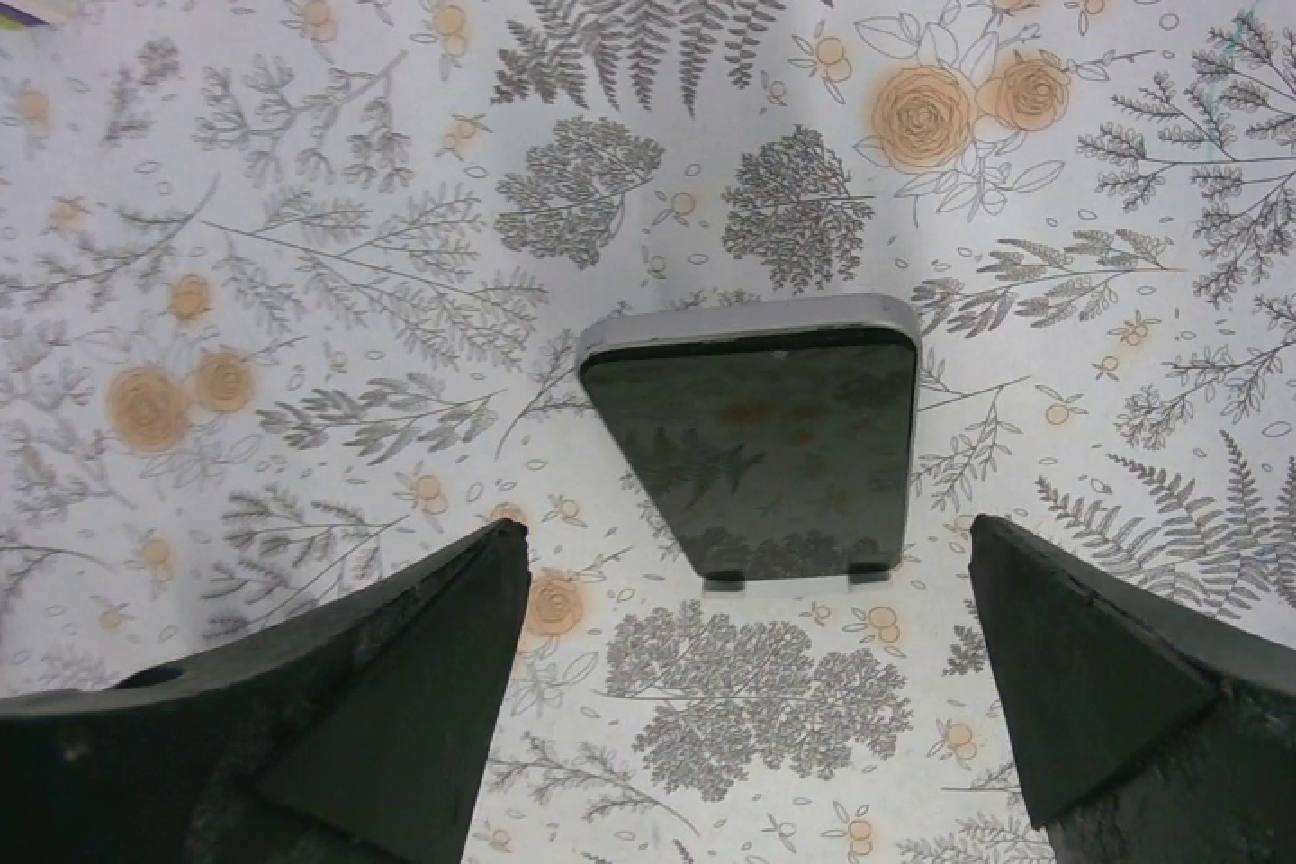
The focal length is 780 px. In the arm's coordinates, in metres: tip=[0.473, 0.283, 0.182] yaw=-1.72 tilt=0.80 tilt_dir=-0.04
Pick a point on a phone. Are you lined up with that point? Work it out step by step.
Phone: pixel (753, 396)
Where the gripper would land if it went straight down: (775, 494)
Offset right in the picture ≈ -0.001 m
Offset up in the picture ≈ 0.026 m
Picture right, in the arm's axes = (cos(yaw), sin(yaw)) = (cos(-1.72), sin(-1.72)) = (-0.149, -0.989)
Picture up, in the arm's axes = (-sin(yaw), cos(yaw)) = (0.989, -0.149)
Move = offset right × picture right + offset up × picture up = -0.001 × (-0.149, -0.989) + 0.026 × (0.989, -0.149) = (0.026, -0.003) m
New position = tip + move = (0.473, 0.283) + (0.026, -0.003) = (0.499, 0.280) m
Distance to move = √(0.026² + (-0.003)²) = 0.026 m
Lined up (within 0.02 m)? 0.026 ≥ 0.02, so no
